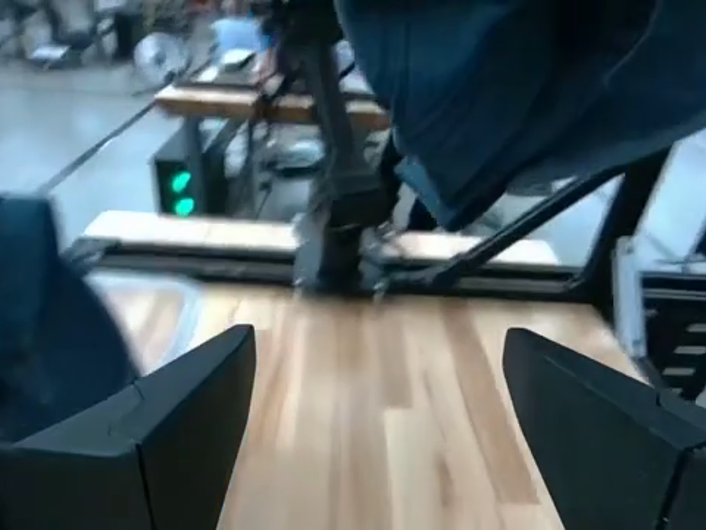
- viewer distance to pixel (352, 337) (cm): 60
